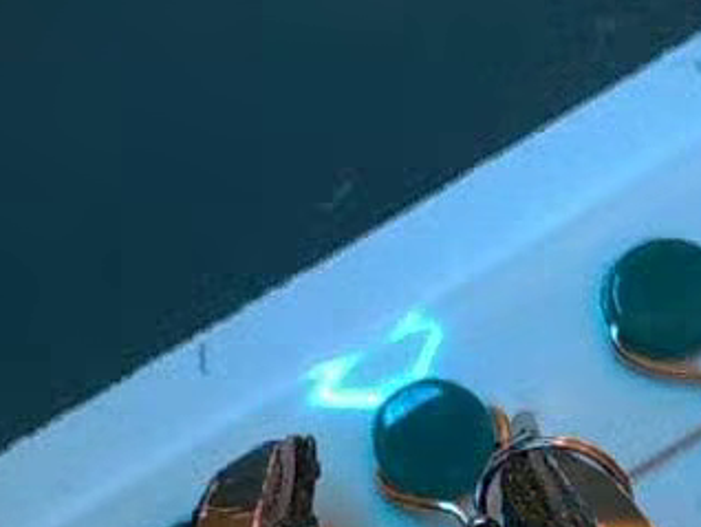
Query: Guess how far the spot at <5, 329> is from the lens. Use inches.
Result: 6.2 in
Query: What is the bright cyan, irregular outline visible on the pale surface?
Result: A patch of reflected light
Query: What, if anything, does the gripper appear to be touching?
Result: A thin, shiny loop
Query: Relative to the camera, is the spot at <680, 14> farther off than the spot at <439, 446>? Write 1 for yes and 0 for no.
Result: 1
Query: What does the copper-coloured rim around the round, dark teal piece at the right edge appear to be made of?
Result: The rim appears to be made of metal.
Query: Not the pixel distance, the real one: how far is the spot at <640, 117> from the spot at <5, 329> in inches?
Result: 4.6 in
